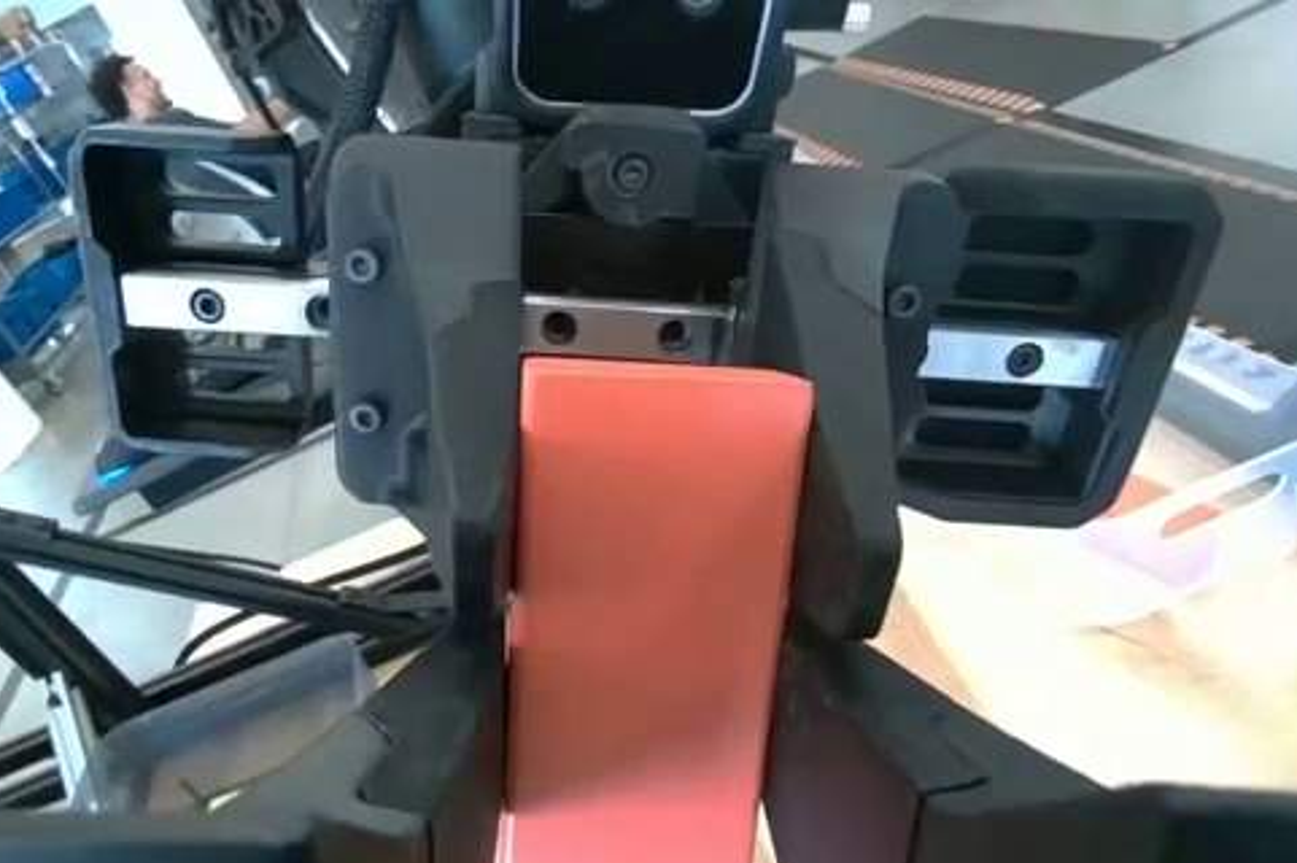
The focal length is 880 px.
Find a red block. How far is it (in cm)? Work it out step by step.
Pixel: (640, 627)
Edge pixels: (505, 626), (779, 643)
Span in pixels = √((779 − 505)² + (643 − 626)²) = 275 px
True span ≈ 2.9 cm
Depth = focal length × true span / span in pixels = 880 × 2.9 / 275 = 9.3 cm
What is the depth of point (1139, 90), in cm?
269.3
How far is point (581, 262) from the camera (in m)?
0.153
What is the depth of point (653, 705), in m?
0.096
